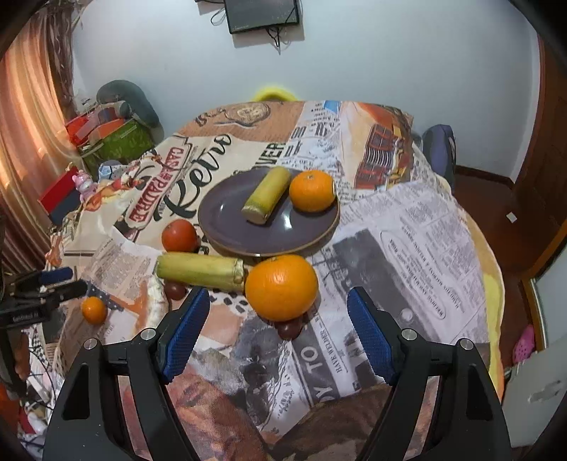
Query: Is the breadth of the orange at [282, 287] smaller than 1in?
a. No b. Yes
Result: a. No
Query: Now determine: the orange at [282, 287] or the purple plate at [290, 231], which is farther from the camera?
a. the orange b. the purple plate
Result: b. the purple plate
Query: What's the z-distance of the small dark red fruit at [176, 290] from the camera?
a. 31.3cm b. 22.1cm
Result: b. 22.1cm
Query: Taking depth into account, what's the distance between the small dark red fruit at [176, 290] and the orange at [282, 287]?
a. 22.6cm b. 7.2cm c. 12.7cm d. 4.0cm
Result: c. 12.7cm
